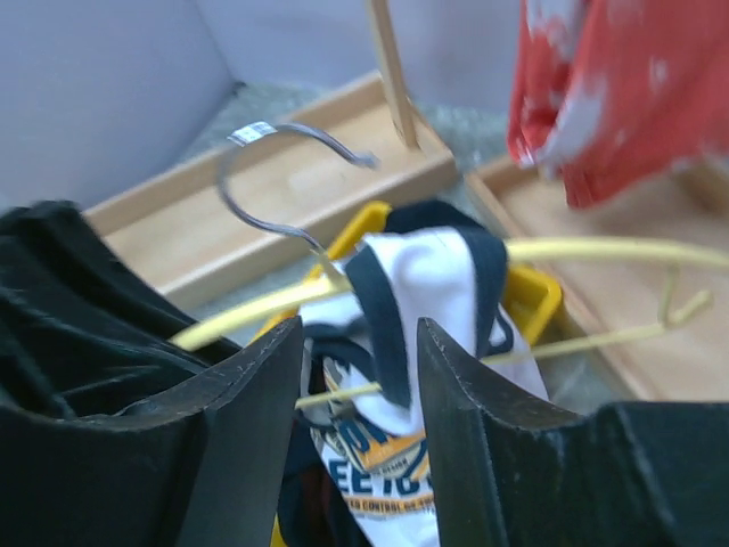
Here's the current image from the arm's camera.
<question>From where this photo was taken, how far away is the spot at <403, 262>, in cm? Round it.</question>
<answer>19</answer>
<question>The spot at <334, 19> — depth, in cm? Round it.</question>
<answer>69</answer>
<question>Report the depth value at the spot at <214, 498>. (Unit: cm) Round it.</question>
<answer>7</answer>
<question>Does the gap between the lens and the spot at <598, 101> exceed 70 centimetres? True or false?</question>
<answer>false</answer>
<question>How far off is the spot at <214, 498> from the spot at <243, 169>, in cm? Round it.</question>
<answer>71</answer>
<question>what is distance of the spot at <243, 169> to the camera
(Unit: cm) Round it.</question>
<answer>73</answer>
